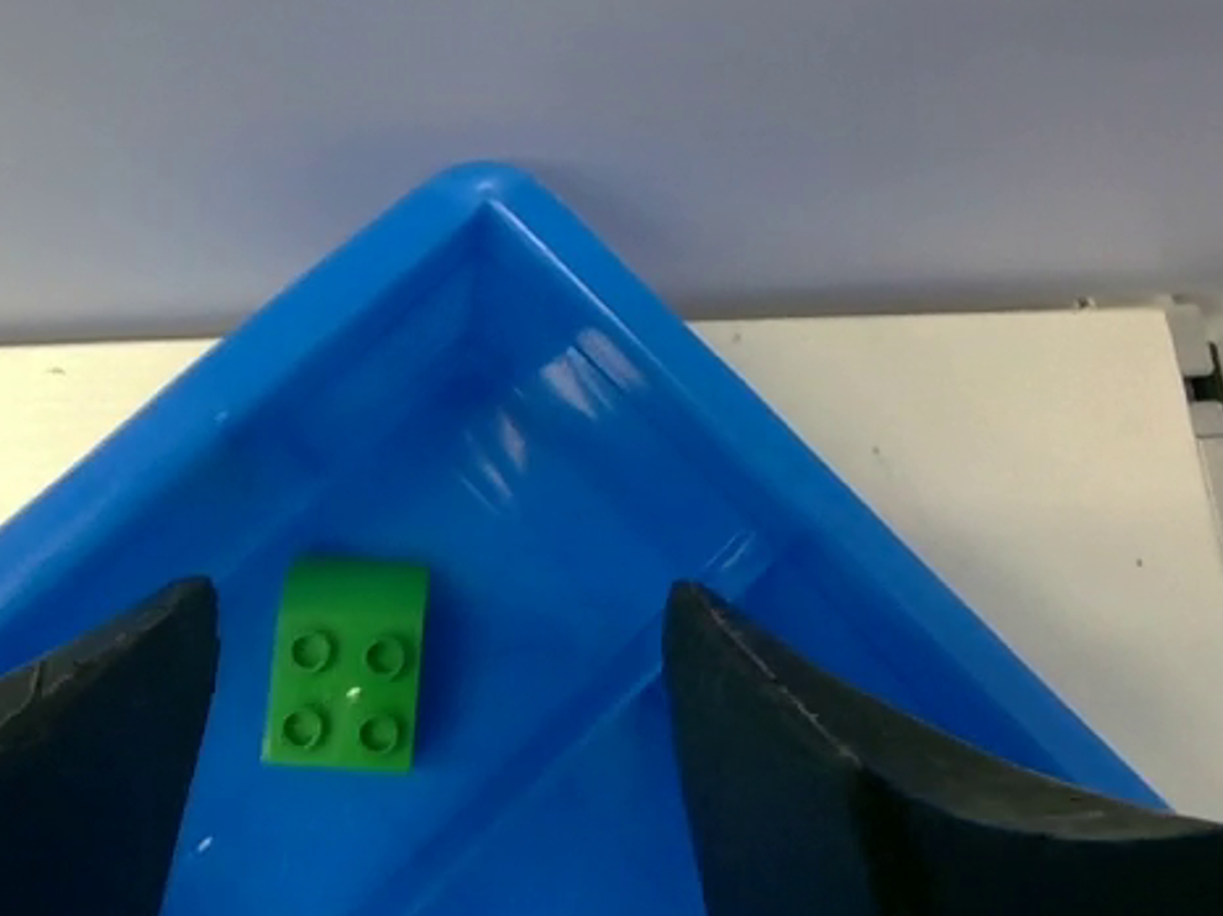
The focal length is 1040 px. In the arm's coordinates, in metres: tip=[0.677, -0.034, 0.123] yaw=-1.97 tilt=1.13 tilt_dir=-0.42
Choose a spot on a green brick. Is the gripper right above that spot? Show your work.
Green brick: pixel (350, 620)
Spot straight below the gripper: (431, 661)
Gap right in the image: about -0.018 m
Gap up in the image: about 0.007 m
Image right, in the arm's axes = (cos(yaw), sin(yaw)) = (cos(-1.97), sin(-1.97)) = (-0.389, -0.921)
Image up, in the arm's axes = (-sin(yaw), cos(yaw)) = (0.921, -0.389)
Move = gap right * image right + gap up * image up = -0.018 * (-0.389, -0.921) + 0.007 * (0.921, -0.389) = (0.013, 0.014) m
New position = tip + move = (0.677, -0.034) + (0.013, 0.014) = (0.690, -0.020) m
Length of the move = sqrt(0.013^2 + 0.014^2) = 0.019 m
Lined up (within 0.02 m)? 0.019 < 0.02, so yes
